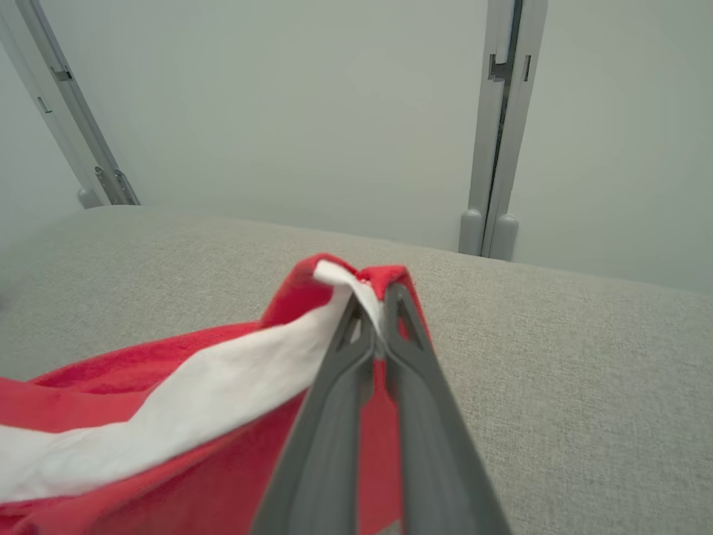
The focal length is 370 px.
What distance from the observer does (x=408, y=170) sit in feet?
2.28

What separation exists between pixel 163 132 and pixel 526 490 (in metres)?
0.99

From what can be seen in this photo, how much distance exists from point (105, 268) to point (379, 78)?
494 millimetres

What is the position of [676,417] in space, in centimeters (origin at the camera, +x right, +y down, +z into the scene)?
(20.7, 9.7, 22.5)

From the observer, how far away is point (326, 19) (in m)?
0.59

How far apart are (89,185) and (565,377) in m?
1.12

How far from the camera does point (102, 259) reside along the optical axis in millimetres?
433

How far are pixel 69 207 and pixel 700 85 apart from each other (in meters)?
1.23

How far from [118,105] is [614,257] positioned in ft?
3.69

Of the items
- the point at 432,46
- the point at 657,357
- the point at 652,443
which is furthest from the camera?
the point at 432,46

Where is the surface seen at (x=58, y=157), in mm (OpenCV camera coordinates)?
(-693, -255, 857)

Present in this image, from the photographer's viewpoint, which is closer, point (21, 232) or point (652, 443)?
point (652, 443)

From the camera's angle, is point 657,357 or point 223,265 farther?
point 223,265

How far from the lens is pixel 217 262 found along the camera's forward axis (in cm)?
40.5

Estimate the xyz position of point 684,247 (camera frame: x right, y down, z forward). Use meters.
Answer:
(0.530, -0.033, 0.567)

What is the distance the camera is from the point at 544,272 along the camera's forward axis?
35.7cm

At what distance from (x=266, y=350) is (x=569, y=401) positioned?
221 mm

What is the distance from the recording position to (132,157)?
98.6 centimetres

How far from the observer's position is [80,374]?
26.5 cm

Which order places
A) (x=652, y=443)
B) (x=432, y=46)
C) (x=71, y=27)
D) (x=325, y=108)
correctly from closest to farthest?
(x=652, y=443) → (x=432, y=46) → (x=325, y=108) → (x=71, y=27)

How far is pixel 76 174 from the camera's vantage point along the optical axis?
2.979 ft

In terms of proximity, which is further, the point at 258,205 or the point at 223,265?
the point at 258,205

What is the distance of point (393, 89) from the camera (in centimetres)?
61.6
